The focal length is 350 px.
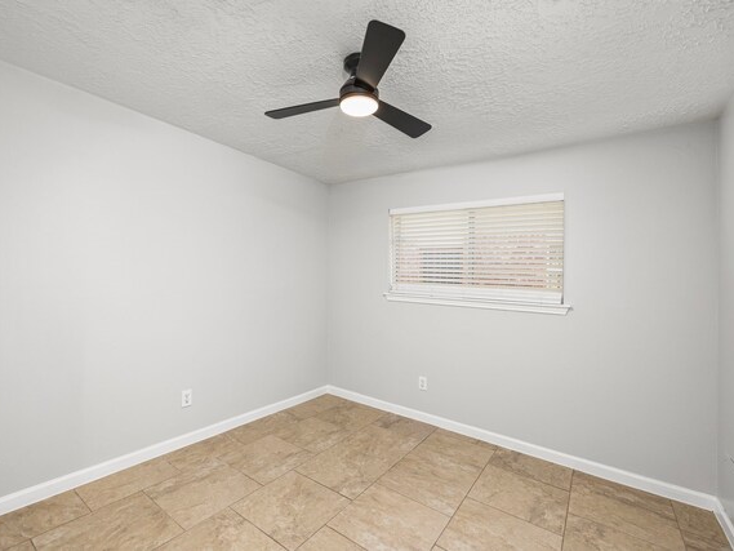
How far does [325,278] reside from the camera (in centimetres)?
400

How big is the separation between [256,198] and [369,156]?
1096 mm

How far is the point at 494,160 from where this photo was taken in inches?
117

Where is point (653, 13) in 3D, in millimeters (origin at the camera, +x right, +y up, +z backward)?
(1074, 985, -1357)

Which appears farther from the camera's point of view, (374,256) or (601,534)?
(374,256)

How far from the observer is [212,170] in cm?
282

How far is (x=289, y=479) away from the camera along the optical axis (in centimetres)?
234

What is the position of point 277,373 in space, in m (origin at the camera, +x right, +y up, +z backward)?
(-0.88, -0.96, -3.45)

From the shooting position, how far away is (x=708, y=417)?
223 centimetres

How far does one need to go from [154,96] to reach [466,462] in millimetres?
3238

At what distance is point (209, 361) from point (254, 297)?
672 millimetres

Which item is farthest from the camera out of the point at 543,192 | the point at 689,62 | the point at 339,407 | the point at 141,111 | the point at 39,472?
the point at 339,407

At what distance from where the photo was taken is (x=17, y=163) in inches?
73.7

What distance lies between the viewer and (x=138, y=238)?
240 centimetres

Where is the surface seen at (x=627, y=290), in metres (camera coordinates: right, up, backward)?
(1.76, -0.10, -2.45)

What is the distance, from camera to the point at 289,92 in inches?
77.9

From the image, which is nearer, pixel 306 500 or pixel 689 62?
pixel 689 62

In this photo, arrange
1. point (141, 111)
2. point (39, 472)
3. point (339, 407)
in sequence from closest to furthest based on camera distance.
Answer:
point (39, 472), point (141, 111), point (339, 407)

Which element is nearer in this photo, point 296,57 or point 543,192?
point 296,57

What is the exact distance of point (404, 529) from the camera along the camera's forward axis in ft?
6.30

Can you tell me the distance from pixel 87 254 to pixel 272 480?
187cm

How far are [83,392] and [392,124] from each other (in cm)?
244

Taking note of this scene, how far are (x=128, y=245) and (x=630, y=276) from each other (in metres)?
3.41
